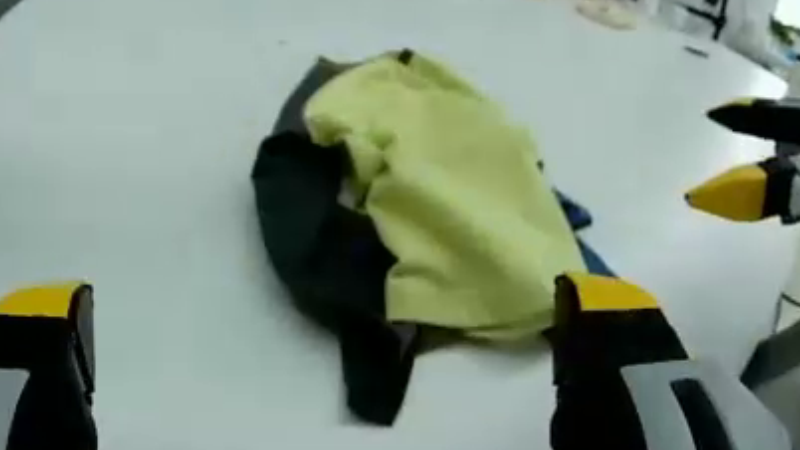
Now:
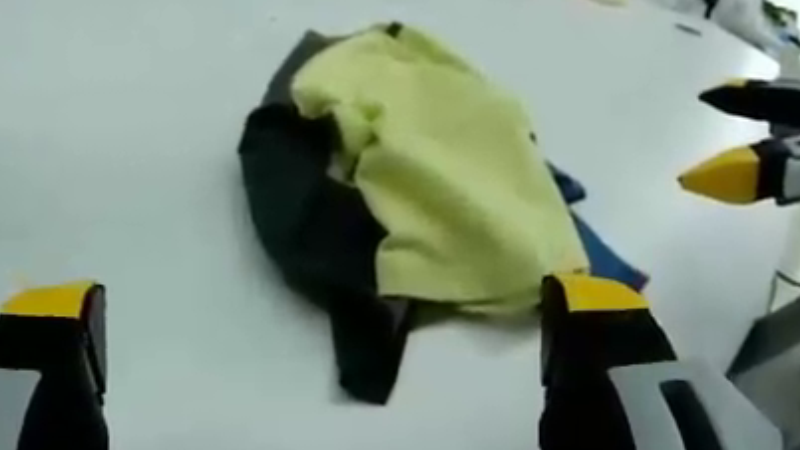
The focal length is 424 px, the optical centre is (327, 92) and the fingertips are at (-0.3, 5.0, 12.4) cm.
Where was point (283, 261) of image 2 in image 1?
[294, 286]
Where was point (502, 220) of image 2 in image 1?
[508, 245]
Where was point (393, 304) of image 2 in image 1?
[401, 328]
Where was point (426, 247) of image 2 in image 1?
[435, 273]
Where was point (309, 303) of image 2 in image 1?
[319, 327]
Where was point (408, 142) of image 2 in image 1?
[419, 170]
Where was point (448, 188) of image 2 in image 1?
[457, 214]
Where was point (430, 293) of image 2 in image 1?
[438, 318]
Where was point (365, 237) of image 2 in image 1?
[374, 263]
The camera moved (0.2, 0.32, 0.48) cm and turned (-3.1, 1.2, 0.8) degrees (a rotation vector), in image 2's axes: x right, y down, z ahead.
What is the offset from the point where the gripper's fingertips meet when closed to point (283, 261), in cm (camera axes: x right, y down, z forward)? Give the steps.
In image 1: (294, 286)
Lens distortion: small
With the camera's turn undone = (294, 286) rotated by (3.1, -1.2, -0.8) degrees = (288, 260)
Disparity in x = 288 - 283 = 5 px, too small to triangulate
Depth by eye ≈ 20.1 cm
Right of the camera ≈ -2.2 cm
Down from the camera ≈ 8.5 cm
Offset = (right, down, depth) - fingertips = (-2.2, 8.5, 20.1) - (-0.3, 5.0, 12.4) = (-1.9, 3.5, 7.7) cm
Between the fingers? no
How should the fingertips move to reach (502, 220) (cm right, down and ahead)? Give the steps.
In image 1: (508, 245)
Lens distortion: too large to triangulate
Depth by eye ≈ 20.6 cm
Right of the camera ≈ 9.4 cm
Down from the camera ≈ 6.8 cm
Offset = (right, down, depth) - fingertips = (9.4, 6.8, 20.6) - (-0.3, 5.0, 12.4) = (9.7, 1.8, 8.2) cm
Between the fingers? no
